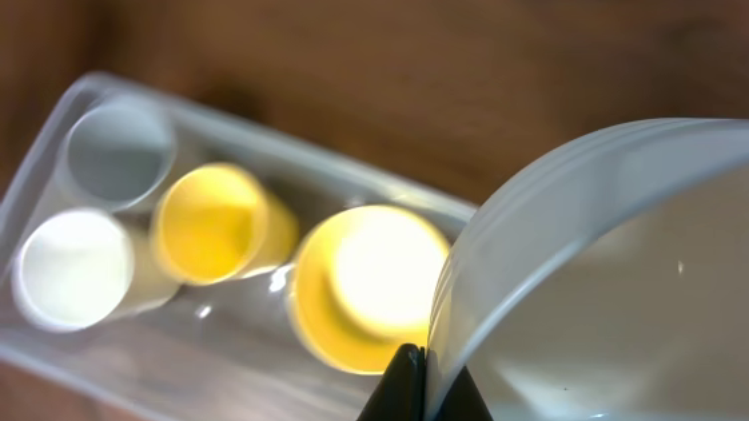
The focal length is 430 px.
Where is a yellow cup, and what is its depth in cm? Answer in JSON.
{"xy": [223, 239], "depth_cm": 31.5}
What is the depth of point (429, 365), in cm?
8.3
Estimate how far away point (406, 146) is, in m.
0.375
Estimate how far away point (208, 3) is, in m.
0.401
